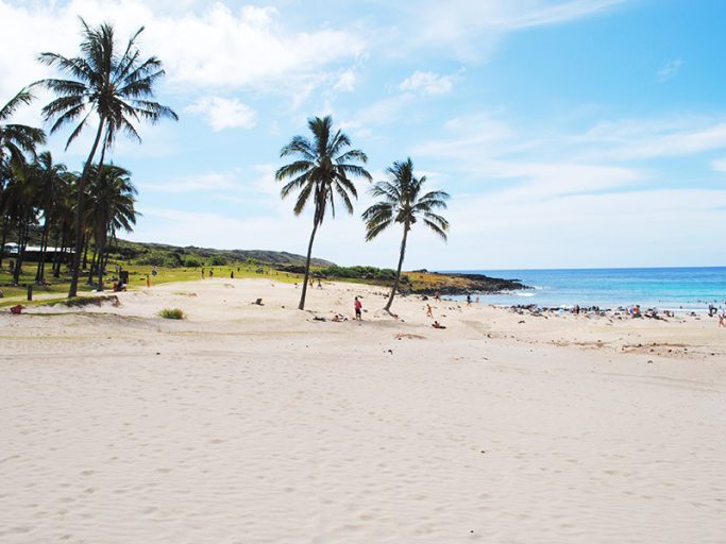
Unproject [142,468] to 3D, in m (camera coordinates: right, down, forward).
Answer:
(-2.79, 2.49, 6.08)

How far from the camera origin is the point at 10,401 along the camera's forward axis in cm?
867

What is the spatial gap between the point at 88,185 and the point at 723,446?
47446 millimetres

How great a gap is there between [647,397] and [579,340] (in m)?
15.3

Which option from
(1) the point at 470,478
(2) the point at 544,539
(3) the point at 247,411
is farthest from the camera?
(3) the point at 247,411

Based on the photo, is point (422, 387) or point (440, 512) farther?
point (422, 387)

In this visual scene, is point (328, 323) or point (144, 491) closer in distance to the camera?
point (144, 491)

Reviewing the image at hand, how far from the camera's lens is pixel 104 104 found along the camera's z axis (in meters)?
23.8

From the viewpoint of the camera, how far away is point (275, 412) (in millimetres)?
8806

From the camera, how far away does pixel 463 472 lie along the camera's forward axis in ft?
21.6

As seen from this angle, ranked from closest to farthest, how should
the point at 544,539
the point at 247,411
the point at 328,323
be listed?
the point at 544,539, the point at 247,411, the point at 328,323

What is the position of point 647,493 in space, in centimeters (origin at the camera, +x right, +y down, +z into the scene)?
(368, 287, 629)

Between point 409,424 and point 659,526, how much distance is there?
4051mm

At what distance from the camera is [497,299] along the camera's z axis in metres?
68.5

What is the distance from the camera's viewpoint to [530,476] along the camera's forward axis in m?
6.58

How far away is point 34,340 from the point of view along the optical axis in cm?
1543

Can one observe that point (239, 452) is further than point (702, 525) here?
Yes

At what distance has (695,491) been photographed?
6.45 metres

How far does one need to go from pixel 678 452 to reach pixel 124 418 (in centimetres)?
917

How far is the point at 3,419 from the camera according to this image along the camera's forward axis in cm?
765

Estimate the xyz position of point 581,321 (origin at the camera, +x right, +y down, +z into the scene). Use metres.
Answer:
(16.85, 3.81, 37.40)

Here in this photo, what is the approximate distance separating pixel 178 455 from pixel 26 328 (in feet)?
50.3

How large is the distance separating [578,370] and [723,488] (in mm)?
9268
